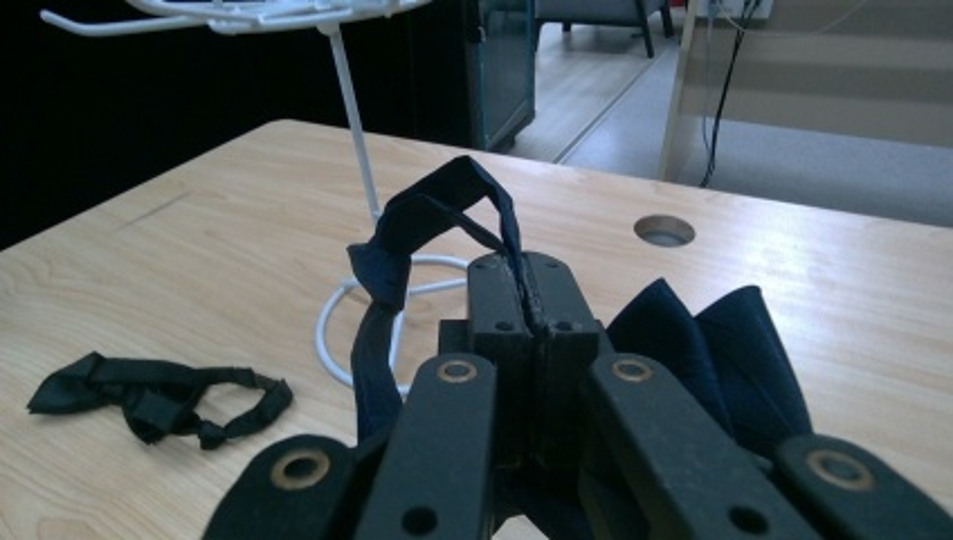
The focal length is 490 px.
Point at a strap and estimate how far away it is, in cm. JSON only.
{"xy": [111, 383], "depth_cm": 29.5}
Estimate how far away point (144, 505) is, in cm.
25.2
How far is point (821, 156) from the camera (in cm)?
179.4
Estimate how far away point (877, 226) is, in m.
0.396
